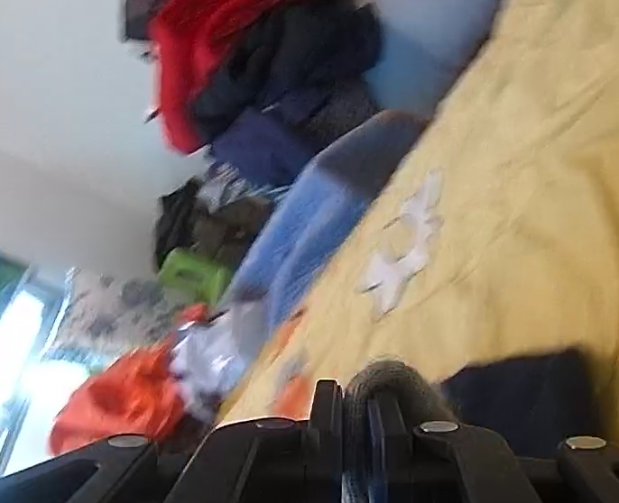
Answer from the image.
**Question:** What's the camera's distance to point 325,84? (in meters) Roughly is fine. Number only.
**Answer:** 1.5

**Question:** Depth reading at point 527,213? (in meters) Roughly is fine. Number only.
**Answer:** 0.3

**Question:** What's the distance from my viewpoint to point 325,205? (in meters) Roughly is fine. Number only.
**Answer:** 0.8

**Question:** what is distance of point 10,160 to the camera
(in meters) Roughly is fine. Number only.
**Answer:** 3.0

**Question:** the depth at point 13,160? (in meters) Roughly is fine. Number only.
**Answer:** 3.0

